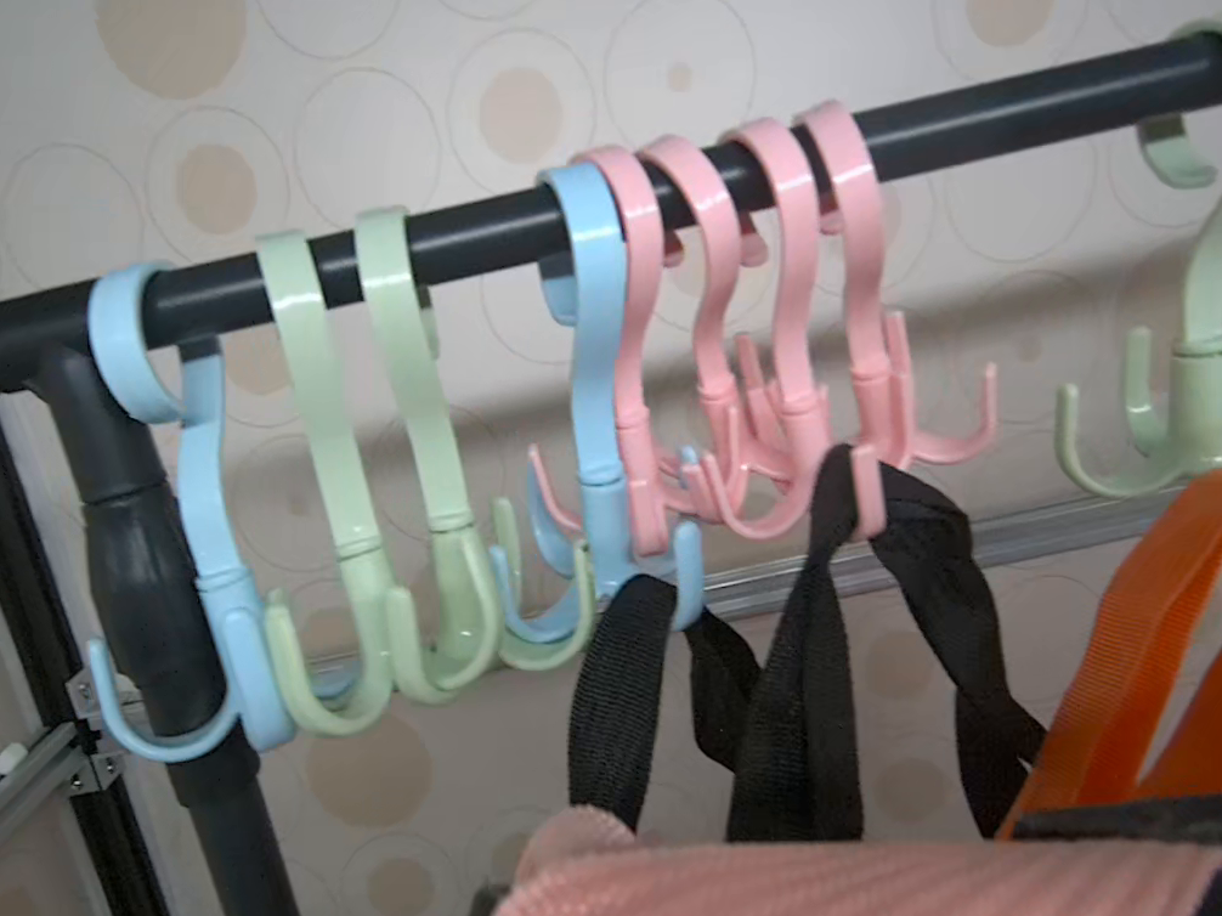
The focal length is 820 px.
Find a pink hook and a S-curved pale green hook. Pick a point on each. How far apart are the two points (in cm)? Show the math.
Pink hook: at (872, 327), depth: about 23.7 cm
S-curved pale green hook: at (435, 671), depth: about 22.7 cm
Offset in the image plane: about 15.6 cm
Depth offset = 23.7 - 22.7 = 1.0 cm
Total distance = sqrt(offset in the image plane^2 + depth offset^2) = sqrt(15.6^2 + 1.0^2) = 15.6 cm
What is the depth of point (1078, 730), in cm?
24.9
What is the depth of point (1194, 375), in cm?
24.4
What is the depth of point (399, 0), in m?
0.547
